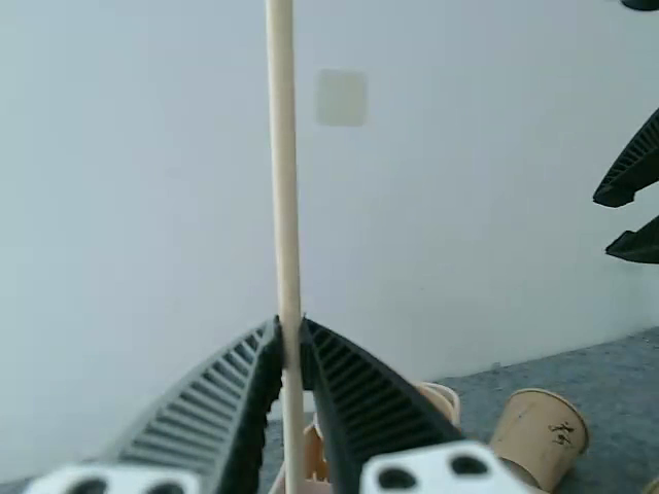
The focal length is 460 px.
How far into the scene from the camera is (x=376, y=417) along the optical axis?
89mm

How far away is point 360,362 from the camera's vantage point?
105 mm

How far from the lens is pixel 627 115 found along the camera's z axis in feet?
2.06

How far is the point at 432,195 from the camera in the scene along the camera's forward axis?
0.55m

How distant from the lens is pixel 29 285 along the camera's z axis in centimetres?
42.7

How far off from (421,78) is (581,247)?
1.093 ft

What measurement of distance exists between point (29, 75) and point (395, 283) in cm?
41.6

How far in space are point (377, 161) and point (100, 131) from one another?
0.28m

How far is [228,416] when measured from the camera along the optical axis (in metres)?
0.09

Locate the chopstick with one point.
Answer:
(280,154)

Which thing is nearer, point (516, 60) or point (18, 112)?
point (18, 112)

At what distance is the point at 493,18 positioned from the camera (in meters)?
0.53

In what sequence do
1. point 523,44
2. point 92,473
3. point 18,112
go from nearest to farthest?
1. point 92,473
2. point 18,112
3. point 523,44

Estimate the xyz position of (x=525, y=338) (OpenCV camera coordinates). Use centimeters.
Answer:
(27.0, 12.4, 64.0)

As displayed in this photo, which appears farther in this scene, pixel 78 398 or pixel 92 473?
pixel 78 398

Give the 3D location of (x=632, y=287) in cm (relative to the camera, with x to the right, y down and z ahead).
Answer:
(45.1, 5.9, 69.2)

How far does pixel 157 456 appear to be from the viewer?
7.8cm

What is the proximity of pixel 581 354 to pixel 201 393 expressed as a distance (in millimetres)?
685
